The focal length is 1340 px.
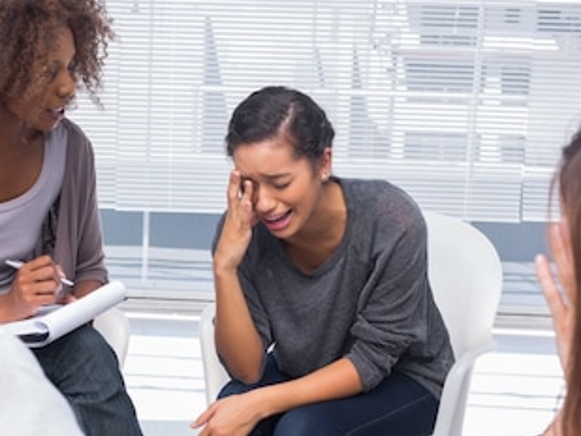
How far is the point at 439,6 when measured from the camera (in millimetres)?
4889

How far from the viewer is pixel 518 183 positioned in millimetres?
4958

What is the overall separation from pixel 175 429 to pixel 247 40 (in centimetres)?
166

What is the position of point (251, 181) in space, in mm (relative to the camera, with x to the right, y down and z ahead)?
(-71, -65, 2394)

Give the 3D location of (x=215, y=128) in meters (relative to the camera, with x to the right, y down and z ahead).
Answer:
(-0.27, -0.32, 4.86)

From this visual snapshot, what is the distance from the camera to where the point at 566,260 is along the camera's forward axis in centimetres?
123

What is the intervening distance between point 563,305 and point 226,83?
3575mm

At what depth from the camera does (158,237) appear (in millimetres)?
5378

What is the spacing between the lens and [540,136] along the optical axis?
497 cm

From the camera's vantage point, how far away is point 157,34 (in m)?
4.82

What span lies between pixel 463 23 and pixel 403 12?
0.73 ft

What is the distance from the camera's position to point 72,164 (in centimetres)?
248

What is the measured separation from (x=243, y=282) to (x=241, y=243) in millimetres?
117

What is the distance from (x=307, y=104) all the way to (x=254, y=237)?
10.9 inches

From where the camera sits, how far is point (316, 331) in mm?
2450

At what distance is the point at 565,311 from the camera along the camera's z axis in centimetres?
134

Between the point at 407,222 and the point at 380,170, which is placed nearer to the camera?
the point at 407,222

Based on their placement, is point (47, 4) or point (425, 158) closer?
point (47, 4)

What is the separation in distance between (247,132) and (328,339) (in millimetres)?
405

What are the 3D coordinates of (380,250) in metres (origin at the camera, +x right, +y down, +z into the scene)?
(0.16, 0.06, 2.41)

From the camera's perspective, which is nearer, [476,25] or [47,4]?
[47,4]
